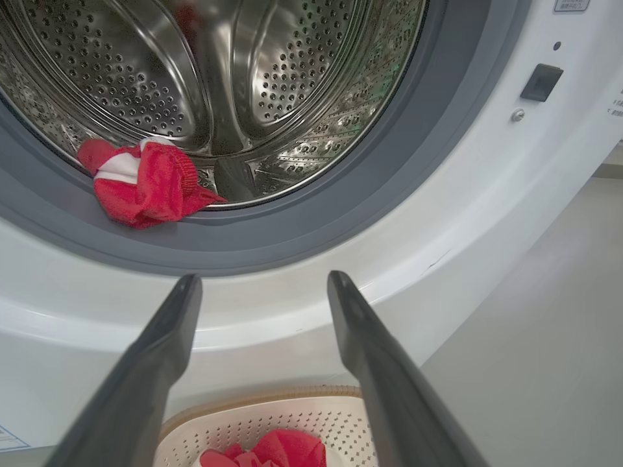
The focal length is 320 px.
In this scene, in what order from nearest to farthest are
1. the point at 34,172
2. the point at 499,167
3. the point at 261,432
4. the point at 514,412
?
the point at 34,172 < the point at 499,167 < the point at 261,432 < the point at 514,412

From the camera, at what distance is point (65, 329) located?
0.227 metres

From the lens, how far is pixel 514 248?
315 mm

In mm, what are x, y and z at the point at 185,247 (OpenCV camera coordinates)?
(-97, 11, 233)

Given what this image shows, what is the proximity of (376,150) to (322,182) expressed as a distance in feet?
0.171

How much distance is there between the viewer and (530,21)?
184 millimetres

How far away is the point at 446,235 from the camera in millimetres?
287

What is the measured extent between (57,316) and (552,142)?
1.291 ft

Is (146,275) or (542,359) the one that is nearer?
(146,275)

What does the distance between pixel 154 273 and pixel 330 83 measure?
40.6 cm

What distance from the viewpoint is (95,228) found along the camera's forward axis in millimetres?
192

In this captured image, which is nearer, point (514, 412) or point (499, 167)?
point (499, 167)

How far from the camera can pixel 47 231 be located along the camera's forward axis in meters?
0.178

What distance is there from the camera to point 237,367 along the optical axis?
1.087 ft

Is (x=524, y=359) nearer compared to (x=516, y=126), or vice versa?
(x=516, y=126)

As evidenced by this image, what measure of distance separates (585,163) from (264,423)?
408 mm

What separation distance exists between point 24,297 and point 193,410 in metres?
0.197

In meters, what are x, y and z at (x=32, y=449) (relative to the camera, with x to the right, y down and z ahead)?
(-0.354, 0.279, 0.353)

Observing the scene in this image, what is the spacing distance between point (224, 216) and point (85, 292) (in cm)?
12.3

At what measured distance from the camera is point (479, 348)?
24.97 inches

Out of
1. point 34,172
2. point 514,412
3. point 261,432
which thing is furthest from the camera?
point 514,412

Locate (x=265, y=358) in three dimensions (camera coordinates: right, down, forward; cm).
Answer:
(-4.9, 13.2, 33.2)

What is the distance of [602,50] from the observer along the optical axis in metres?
0.203
